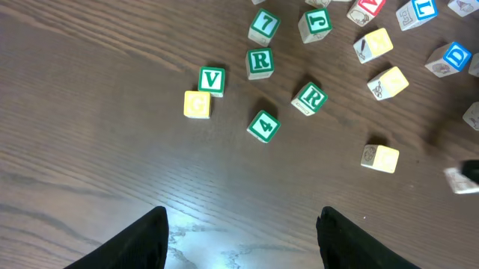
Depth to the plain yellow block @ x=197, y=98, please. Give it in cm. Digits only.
29.3
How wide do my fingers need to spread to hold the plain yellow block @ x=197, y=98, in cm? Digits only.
3.1
